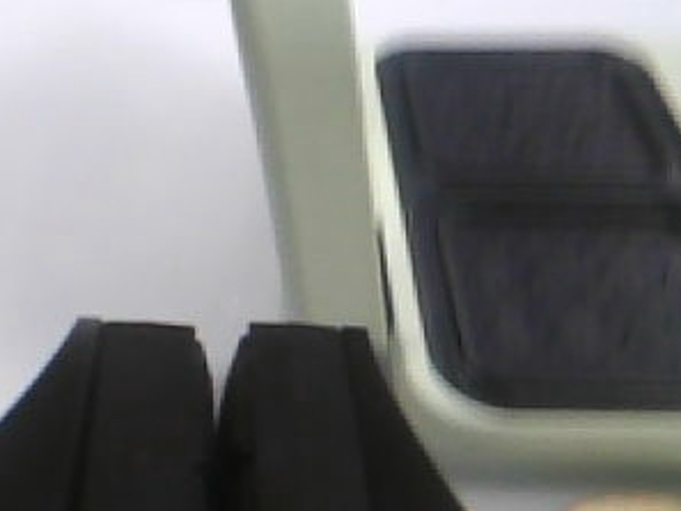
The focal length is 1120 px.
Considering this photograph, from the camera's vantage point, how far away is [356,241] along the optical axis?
1.106ft

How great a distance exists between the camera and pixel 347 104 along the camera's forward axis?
308mm

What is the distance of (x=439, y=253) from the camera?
18.63 inches

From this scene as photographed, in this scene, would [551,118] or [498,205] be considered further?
[551,118]

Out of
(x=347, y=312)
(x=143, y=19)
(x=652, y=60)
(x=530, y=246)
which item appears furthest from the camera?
(x=143, y=19)

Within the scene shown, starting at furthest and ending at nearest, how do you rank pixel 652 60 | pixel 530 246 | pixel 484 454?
pixel 652 60, pixel 530 246, pixel 484 454

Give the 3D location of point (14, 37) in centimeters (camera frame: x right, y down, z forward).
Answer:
(-20.4, -13.6, 68.3)

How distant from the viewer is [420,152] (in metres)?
0.524

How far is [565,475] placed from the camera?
18.26 inches

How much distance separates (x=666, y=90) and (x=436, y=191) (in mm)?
139

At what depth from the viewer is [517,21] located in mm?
717

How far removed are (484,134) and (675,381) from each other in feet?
0.518

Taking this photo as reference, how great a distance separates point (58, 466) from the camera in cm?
8.8

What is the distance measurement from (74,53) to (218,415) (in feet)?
1.969

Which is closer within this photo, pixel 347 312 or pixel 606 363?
pixel 347 312

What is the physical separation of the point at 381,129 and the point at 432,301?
4.52 inches

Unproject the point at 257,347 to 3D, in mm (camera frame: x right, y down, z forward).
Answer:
(-8, 9, 110)

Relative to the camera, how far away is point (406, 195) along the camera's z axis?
49.8 cm

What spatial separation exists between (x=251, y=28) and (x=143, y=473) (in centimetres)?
21.9

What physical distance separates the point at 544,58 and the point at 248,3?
324 mm

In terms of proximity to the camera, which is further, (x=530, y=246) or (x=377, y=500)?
(x=530, y=246)

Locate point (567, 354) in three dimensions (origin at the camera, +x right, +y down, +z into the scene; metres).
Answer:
(0.084, 0.036, 0.438)

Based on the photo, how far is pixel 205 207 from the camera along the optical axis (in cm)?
57.5
